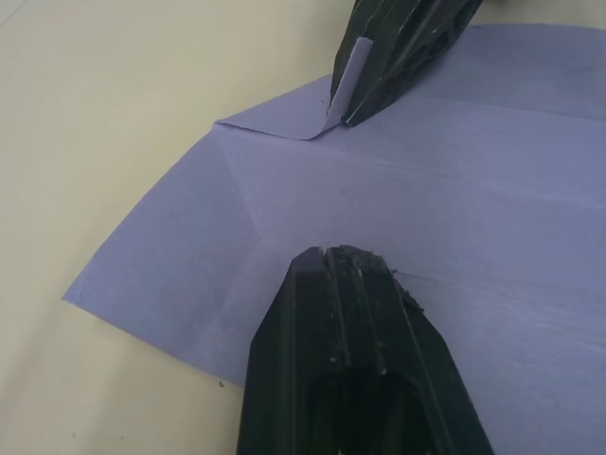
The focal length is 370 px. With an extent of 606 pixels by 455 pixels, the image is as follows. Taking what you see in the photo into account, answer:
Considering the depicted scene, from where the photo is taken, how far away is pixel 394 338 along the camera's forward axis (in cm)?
5.9

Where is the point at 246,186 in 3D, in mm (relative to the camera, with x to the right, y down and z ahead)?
(-17, -12, 114)

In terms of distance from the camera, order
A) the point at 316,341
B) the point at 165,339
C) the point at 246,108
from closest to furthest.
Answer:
1. the point at 316,341
2. the point at 165,339
3. the point at 246,108

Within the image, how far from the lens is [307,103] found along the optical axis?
127 millimetres

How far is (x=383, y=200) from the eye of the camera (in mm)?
107

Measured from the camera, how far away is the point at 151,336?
88 mm

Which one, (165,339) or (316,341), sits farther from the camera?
(165,339)

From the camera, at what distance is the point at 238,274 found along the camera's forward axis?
0.323ft

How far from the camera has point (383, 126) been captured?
12.0cm

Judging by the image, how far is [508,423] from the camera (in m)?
0.073

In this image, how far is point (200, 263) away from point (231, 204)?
0.021m

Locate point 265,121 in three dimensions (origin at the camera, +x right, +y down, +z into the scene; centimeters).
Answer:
(-1.3, -3.5, 12.4)

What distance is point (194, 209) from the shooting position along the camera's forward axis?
10.8cm

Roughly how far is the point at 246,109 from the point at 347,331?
0.308ft

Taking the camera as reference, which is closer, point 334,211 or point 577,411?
point 577,411

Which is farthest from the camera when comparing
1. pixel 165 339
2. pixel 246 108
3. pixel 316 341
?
pixel 246 108

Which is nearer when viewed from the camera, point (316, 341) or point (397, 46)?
point (316, 341)

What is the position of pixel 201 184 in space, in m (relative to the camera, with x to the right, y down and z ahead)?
(-0.031, -0.013, 0.112)

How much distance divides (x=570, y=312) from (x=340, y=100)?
8.3 cm

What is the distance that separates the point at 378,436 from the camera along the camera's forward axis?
5.5cm

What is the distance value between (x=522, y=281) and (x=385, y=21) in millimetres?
78

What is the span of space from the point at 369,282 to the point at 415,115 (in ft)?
0.239

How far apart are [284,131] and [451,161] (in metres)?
0.052
